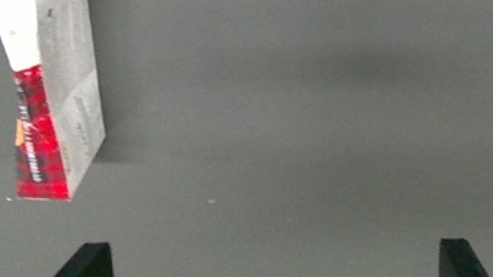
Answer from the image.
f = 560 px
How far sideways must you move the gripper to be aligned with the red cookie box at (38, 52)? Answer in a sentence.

Lining my fingers up with the red cookie box at (38, 52) takes a sideways move of 0.18 m to the left.

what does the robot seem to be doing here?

probably reaching for or moving a package on the table

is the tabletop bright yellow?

no, it's grey

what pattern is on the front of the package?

it has a red and black plaid pattern.

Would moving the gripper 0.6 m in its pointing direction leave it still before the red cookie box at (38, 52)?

Nope

